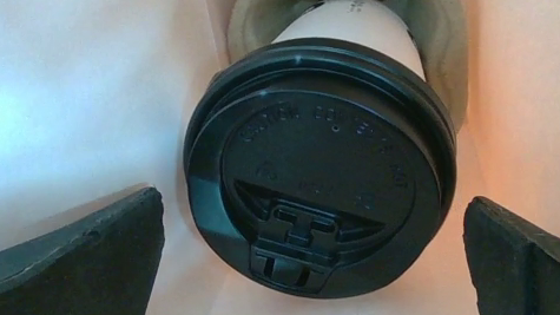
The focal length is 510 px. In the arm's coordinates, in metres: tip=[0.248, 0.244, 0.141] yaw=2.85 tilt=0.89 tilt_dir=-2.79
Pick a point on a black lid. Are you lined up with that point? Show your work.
Black lid: pixel (321, 135)
Where the gripper would land if it went straight down: (311, 202)
Gap right in the picture ≈ 0.001 m
Gap up in the picture ≈ 0.022 m
Picture right, in the arm's axes = (cos(yaw), sin(yaw)) = (cos(2.85), sin(2.85)) = (-0.958, 0.287)
Picture up, in the arm's axes = (-sin(yaw), cos(yaw)) = (-0.287, -0.958)
Move = gap right × picture right + gap up × picture up = 0.001 × (-0.958, 0.287) + 0.022 × (-0.287, -0.958) = (-0.007, -0.021) m
Target = tip + move = (0.248, 0.244) + (-0.007, -0.021) = (0.241, 0.223) m
Length of the move = √((-0.007)² + (-0.021)²) = 0.022 m
Lined up (within 0.02 m)? 0.022 ≥ 0.02, so no
